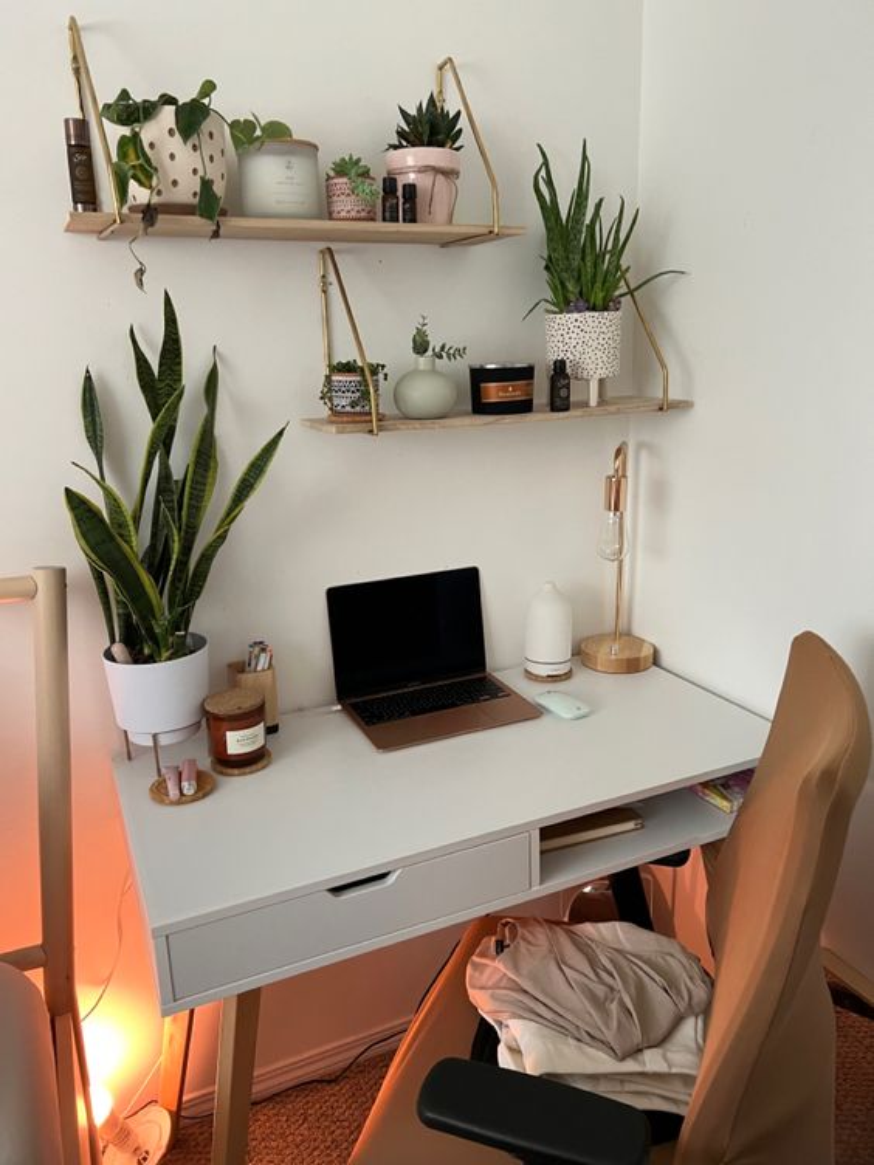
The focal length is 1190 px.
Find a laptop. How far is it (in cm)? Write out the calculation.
Position in the image: (417, 659)
Endpoints: (329, 587), (496, 727)
Size in the image = √((496 - 329)² + (727 - 587)²) = 218 px
Physical size ≈ 43.7 cm
Depth = focal length · physical size / size in the image = 1190 · 43.7 / 218 = 238.5 cm
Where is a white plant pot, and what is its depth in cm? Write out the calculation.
Position in the image: (160, 694)
Endpoints: (115, 716), (208, 673)
Size in the image = √((208 - 115)² + (716 - 673)²) = 102 px
Physical size ≈ 17.5 cm
Depth = focal length · physical size / size in the image = 1190 · 17.5 / 102 = 204.2 cm
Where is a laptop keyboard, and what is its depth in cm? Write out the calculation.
Position in the image: (426, 701)
Endpoints: (357, 713), (507, 691)
Size in the image = √((507 - 357)² + (713 - 691)²) = 152 px
Physical size ≈ 30.1 cm
Depth = focal length · physical size / size in the image = 1190 · 30.1 / 152 = 235.7 cm
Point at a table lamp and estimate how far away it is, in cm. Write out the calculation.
Position in the image: (617, 553)
Endpoints: (617, 671), (623, 442)
Size in the image = √((623 - 617)² + (671 - 442)²) = 229 px
Physical size ≈ 48.2 cm
Depth = focal length · physical size / size in the image = 1190 · 48.2 / 229 = 250.5 cm
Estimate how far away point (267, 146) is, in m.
1.97
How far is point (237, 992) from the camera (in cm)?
180.3
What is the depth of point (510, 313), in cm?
237.3
